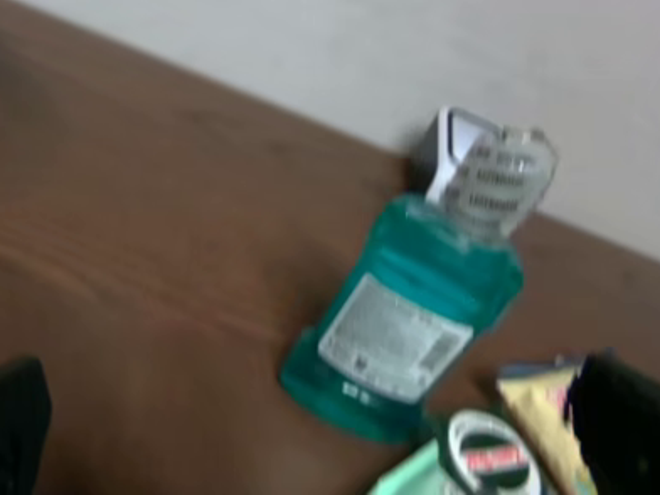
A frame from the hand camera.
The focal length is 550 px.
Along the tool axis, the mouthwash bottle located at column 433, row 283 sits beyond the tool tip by 5.2 inches.
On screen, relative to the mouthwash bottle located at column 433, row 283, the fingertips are lower.
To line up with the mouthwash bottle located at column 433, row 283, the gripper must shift right.
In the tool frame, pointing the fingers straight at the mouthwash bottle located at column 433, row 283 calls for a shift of 2.3 inches right and 2.9 inches down.
